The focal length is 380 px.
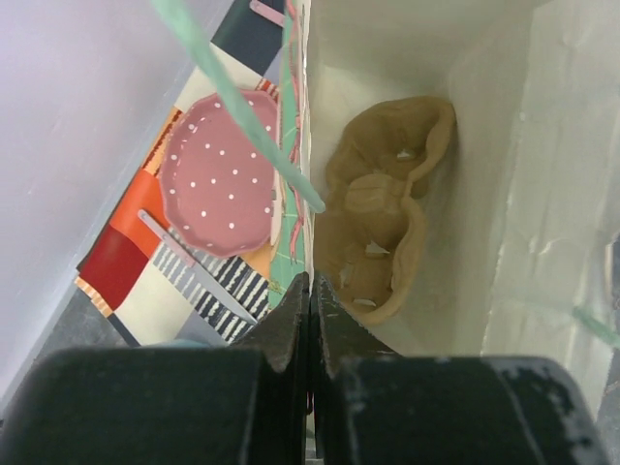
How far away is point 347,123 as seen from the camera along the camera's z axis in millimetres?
354

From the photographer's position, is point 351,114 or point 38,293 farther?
point 38,293

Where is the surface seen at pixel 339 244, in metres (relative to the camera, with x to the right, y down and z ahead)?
(0.019, 0.009, 0.309)

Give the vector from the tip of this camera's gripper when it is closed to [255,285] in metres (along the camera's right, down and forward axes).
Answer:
(-0.067, 0.040, 0.286)

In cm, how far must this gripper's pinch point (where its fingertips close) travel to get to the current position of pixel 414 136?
23.7

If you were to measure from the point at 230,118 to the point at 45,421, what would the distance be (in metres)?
0.458

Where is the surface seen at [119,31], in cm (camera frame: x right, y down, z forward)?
(-21.4, -22.2, 41.1)

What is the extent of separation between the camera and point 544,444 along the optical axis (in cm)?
2.9

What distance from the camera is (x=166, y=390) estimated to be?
3.2 cm

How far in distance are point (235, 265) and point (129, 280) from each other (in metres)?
0.174

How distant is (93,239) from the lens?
54.5cm

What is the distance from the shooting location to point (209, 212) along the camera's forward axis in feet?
1.496

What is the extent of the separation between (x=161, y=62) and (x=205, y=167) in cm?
14.4

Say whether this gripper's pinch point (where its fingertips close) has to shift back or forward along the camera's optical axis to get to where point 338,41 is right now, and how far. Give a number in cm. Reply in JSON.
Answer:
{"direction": "forward", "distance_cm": 15.8}

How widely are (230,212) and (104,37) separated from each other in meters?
0.230

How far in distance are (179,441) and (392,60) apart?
1.107 feet

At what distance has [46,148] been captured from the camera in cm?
43.4

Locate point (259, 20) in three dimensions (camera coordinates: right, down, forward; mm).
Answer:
(-68, -255, 451)

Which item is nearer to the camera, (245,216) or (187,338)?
(245,216)

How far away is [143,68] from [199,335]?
332mm

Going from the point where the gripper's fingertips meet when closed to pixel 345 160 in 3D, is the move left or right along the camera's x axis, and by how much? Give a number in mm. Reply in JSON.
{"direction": "right", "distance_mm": 28}

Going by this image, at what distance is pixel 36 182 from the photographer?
45.0cm

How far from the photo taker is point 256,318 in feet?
1.422

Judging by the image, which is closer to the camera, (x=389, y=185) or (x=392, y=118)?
(x=389, y=185)

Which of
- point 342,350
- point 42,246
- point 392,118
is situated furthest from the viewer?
point 42,246

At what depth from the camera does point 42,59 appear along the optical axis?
37.6cm

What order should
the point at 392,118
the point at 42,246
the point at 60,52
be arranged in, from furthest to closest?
the point at 42,246 → the point at 60,52 → the point at 392,118
